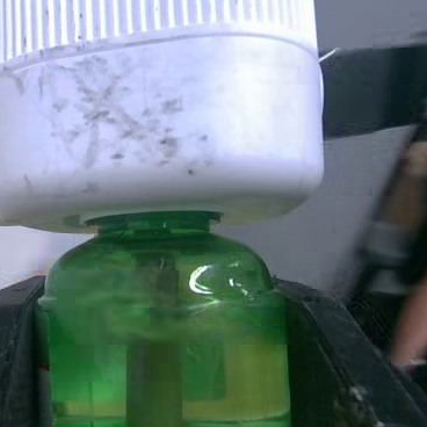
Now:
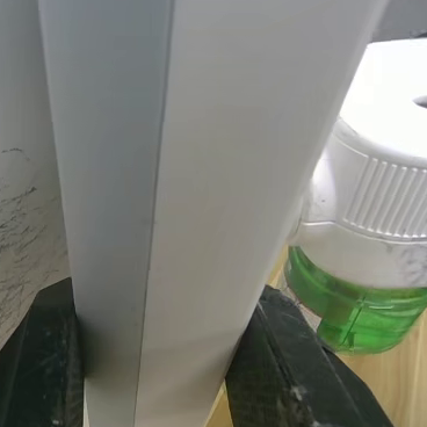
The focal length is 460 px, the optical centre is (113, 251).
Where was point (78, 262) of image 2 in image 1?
moved
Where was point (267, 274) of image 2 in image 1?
moved
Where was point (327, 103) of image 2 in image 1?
moved
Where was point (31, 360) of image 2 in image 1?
on the gripper
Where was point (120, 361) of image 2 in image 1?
moved
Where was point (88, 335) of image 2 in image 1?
on the gripper
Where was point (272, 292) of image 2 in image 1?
on the gripper
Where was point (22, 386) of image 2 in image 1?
on the gripper
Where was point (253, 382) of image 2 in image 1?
on the gripper
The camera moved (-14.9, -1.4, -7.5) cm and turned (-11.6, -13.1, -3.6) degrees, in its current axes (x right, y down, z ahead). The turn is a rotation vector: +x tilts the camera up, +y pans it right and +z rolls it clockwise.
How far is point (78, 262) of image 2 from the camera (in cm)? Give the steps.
In image 1: it moved, so can't triangulate
Estimated depth ≈ 6.5 cm
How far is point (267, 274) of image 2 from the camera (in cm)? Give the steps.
In image 1: it moved, so can't triangulate
Estimated depth ≈ 6.4 cm
